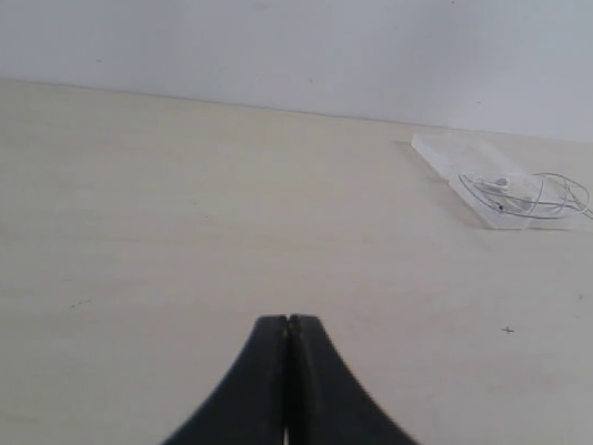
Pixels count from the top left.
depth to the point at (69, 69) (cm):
62.0
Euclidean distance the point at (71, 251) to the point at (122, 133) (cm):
20.0
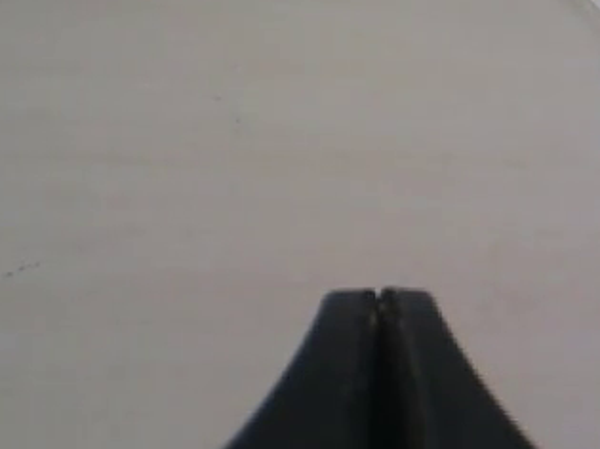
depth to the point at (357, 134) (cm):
48.8
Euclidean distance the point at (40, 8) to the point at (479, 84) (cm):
25.6
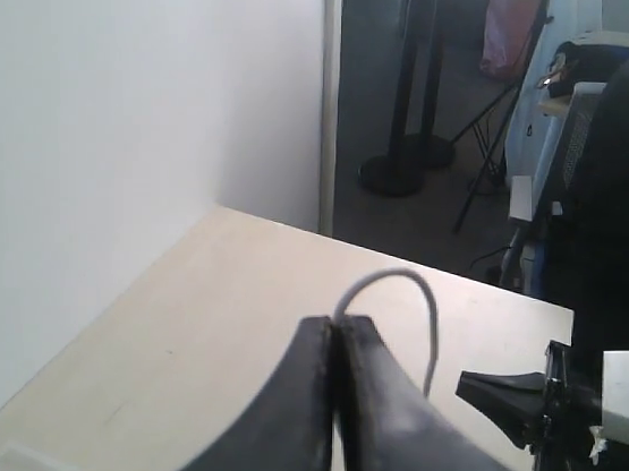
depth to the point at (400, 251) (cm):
233.6
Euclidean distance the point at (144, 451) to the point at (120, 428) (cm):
4.8
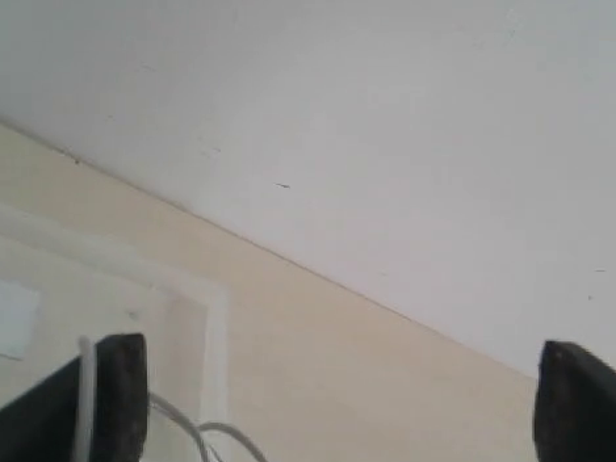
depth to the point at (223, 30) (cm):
27.9
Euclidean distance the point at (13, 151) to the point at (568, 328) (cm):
34.3
